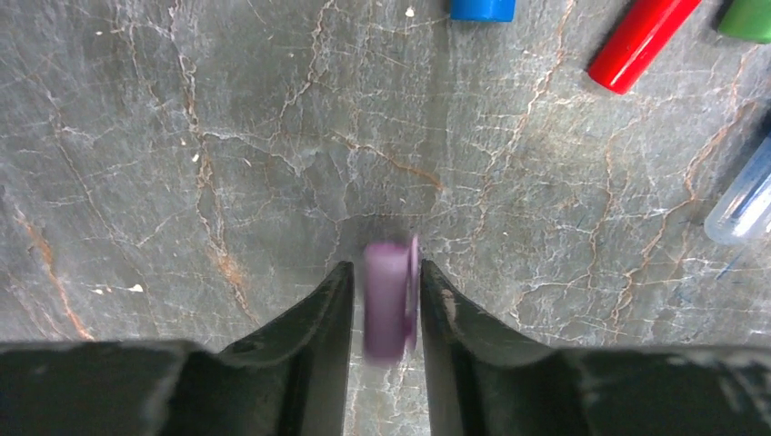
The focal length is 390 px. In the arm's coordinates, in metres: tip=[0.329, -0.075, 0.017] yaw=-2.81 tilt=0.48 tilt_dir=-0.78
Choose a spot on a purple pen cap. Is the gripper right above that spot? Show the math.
Purple pen cap: at (392, 301)
Spot straight below the gripper: (386, 268)
Error right in the image ≈ 0.006 m
Error up in the image ≈ 0.000 m
Image right, in the arm's axes = (cos(yaw), sin(yaw)) = (cos(-2.81), sin(-2.81)) = (-0.946, -0.326)
Image up, in the arm's axes = (-sin(yaw), cos(yaw)) = (0.326, -0.946)
Move = error right · image right + error up · image up = 0.006 · (-0.946, -0.326) + 0.000 · (0.326, -0.946) = (-0.006, -0.002) m
Goal = tip + move = (0.329, -0.075) + (-0.006, -0.002) = (0.323, -0.077) m
Length of the move = √((-0.006)² + (-0.002)²) = 0.006 m
Lined up (within 0.02 m)? 0.006 < 0.02, so yes
